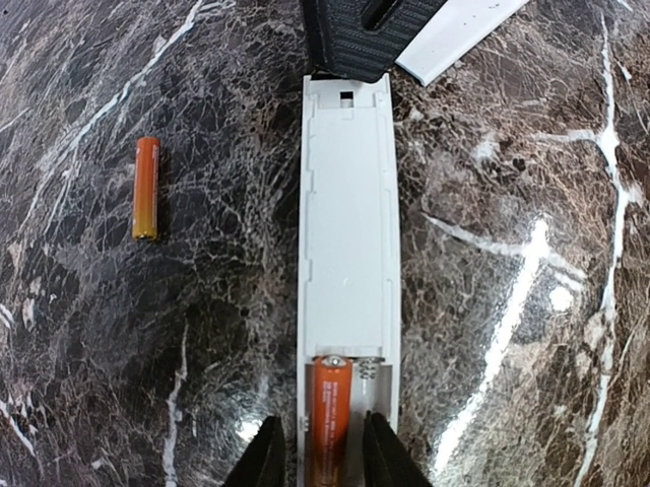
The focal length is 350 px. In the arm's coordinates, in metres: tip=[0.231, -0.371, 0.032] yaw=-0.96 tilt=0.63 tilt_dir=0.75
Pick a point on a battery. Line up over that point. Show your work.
Battery: at (147, 154)
Going straight down, the gripper lands at: (324, 429)
Offset right in the image: about -0.072 m
Offset up in the image: about 0.097 m
Image right, in the arm's axes = (cos(yaw), sin(yaw)) = (cos(-0.96), sin(-0.96)) = (0.574, -0.819)
Image up, in the arm's axes = (-sin(yaw), cos(yaw)) = (0.819, 0.574)
Move = offset right * image right + offset up * image up = -0.072 * (0.574, -0.819) + 0.097 * (0.819, 0.574) = (0.038, 0.115) m
Target = tip + move = (0.231, -0.371) + (0.038, 0.115) = (0.269, -0.256) m
Length of the move = sqrt(0.038^2 + 0.115^2) = 0.121 m
Lined up before moving (within 0.02 m)? 0.121 >= 0.02, so no
